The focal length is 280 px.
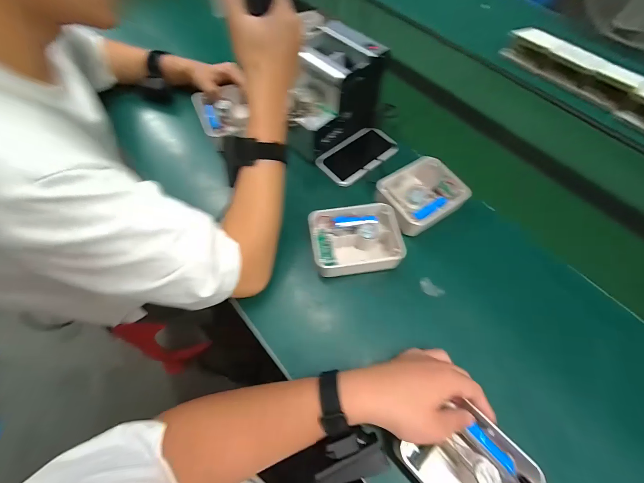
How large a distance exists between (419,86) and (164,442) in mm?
824

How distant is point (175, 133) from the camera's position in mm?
573

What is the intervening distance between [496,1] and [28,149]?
52.42 inches

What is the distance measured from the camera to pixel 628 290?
0.54 metres

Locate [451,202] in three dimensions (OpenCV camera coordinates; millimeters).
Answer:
(215, -65, 461)

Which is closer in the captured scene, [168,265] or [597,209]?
[168,265]

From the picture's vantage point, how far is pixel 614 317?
1.364 ft

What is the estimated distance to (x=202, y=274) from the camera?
309mm

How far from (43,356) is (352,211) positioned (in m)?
1.27

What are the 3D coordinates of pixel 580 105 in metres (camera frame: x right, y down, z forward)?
(0.665, -0.350, 0.715)

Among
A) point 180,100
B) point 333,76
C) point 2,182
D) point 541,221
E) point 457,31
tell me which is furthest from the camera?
point 457,31

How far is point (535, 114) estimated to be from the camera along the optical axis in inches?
34.58

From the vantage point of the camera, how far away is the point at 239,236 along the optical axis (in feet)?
1.10

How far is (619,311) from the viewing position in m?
0.41

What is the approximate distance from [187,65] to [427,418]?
2.352 feet

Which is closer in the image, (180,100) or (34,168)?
(34,168)

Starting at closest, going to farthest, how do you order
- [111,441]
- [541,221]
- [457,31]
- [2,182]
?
[2,182]
[111,441]
[541,221]
[457,31]

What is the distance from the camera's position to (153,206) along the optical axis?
274 mm

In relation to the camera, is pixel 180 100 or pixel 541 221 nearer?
pixel 541 221

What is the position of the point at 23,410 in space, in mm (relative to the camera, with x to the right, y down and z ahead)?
(-1036, 588, 966)

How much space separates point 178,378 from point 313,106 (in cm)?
109.1

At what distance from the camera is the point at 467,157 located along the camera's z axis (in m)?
0.69

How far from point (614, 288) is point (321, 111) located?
2.224 ft
